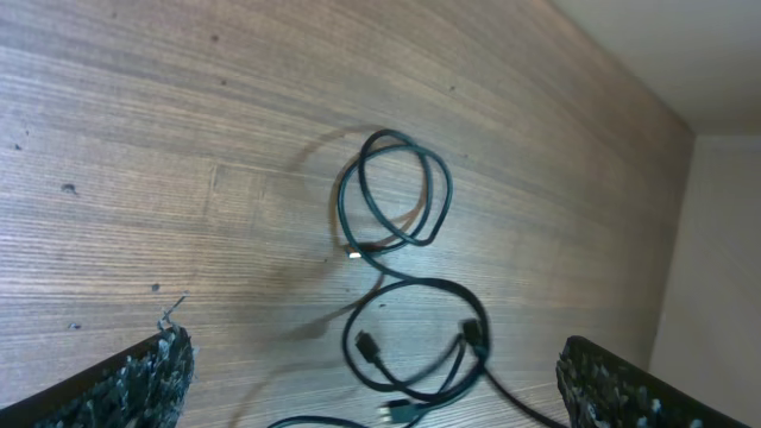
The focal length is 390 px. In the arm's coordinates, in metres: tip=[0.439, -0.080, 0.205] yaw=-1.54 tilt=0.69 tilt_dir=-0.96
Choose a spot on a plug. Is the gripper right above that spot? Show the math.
Plug: at (369, 348)
Where the gripper would land: (204, 236)
Error right in the picture ≈ 0.145 m
Error up in the picture ≈ -0.123 m
Picture right, in the arm's axes = (cos(yaw), sin(yaw)) = (cos(-1.54), sin(-1.54)) = (0.031, -1.000)
Picture up, in the arm's axes = (-sin(yaw), cos(yaw)) = (1.000, 0.031)
Move = error right × picture right + error up × picture up = 0.145 × (0.031, -1.000) + (-0.123) × (1.000, 0.031) = (-0.119, -0.149) m
Target = tip + move = (0.439, -0.080) + (-0.119, -0.149) = (0.320, -0.229) m
Distance to move = √((-0.119)² + (-0.149)²) = 0.191 m
Lined up (within 0.02 m)? 0.191 ≥ 0.02, so no
